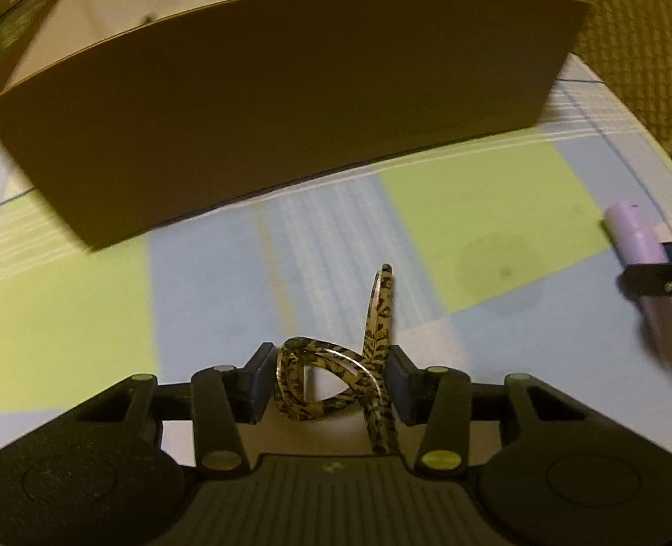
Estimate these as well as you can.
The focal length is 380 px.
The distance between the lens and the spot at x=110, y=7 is twenty-one centimetres.
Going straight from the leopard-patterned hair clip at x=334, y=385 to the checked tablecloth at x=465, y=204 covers twelve centimetres.
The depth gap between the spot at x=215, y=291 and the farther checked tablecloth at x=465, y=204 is three centimetres.
